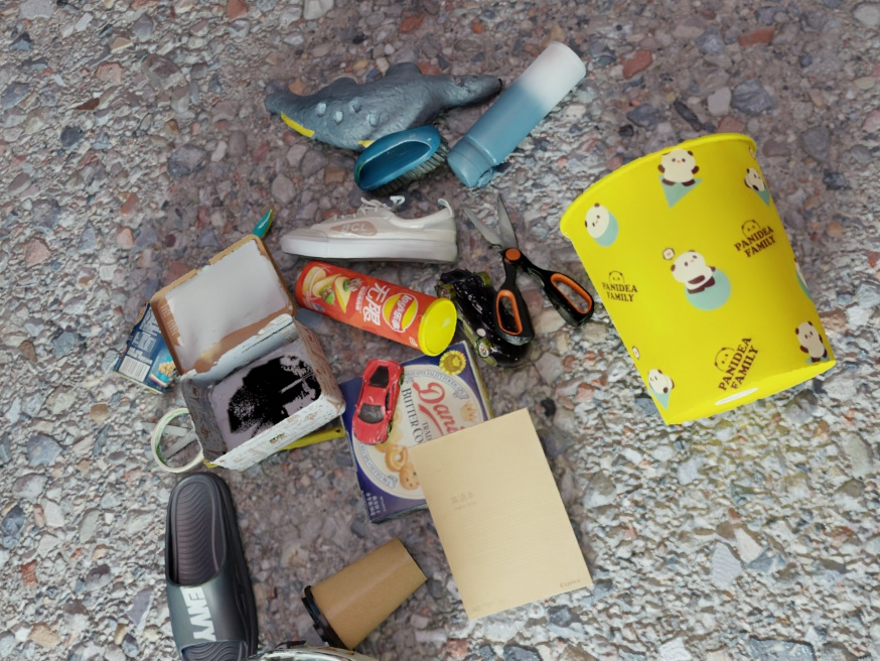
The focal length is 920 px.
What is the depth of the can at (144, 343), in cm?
127.1
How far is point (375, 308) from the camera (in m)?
1.139
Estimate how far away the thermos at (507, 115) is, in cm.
123.2
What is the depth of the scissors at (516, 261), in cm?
117.2
